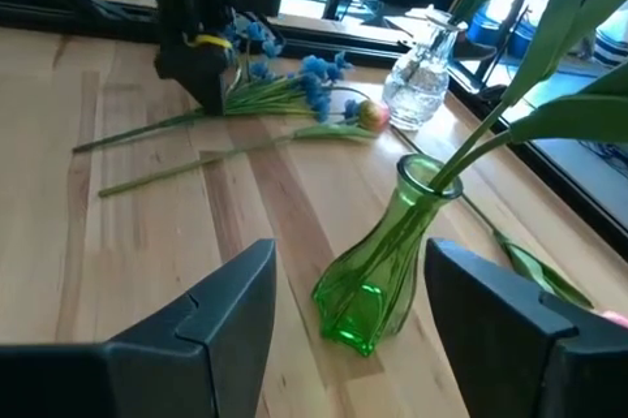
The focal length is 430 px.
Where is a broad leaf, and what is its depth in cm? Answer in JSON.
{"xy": [611, 119], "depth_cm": 13.3}
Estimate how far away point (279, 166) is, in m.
0.405
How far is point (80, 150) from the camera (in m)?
0.349
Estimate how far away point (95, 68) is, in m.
0.452
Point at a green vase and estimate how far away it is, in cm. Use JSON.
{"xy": [365, 288], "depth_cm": 25.6}
